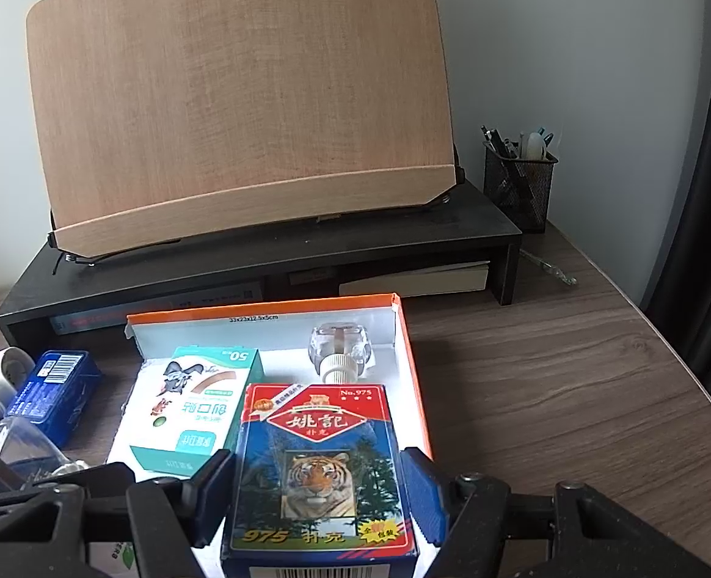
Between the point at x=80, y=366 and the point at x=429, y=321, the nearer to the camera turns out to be the point at x=80, y=366.
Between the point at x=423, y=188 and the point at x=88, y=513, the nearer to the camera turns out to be the point at x=88, y=513.
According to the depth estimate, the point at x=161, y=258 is 38cm from the camera.
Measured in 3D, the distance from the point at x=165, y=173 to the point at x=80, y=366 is 19cm.
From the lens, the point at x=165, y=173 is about 38cm away.
